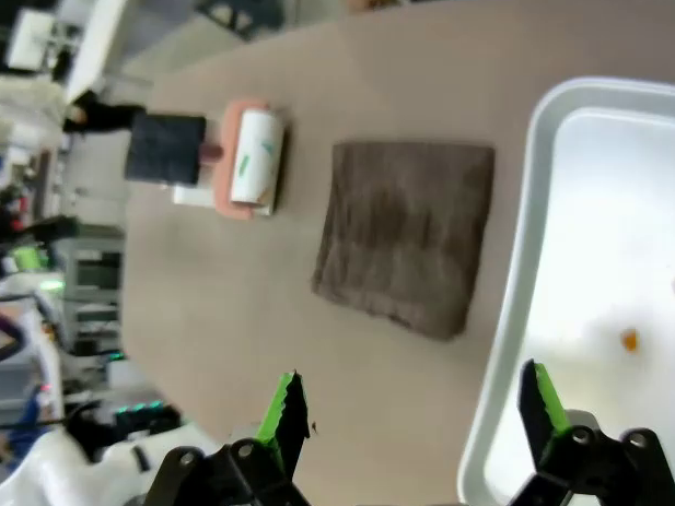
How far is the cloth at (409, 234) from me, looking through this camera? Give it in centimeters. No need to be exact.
Roughly 34 centimeters
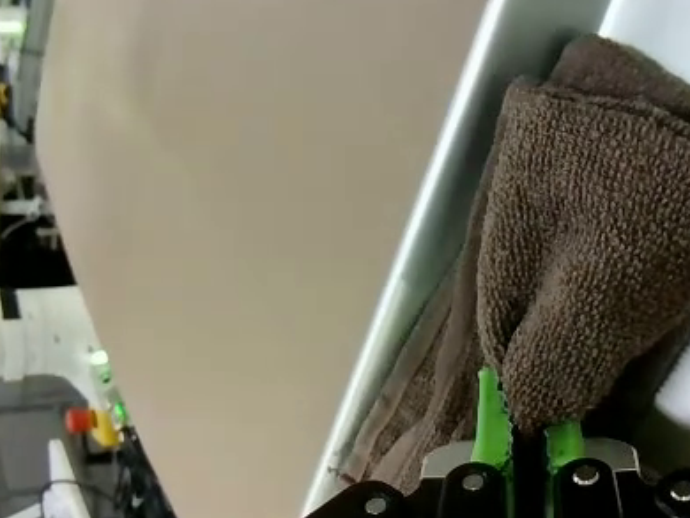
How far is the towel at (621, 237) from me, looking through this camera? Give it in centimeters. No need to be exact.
Roughly 11 centimeters
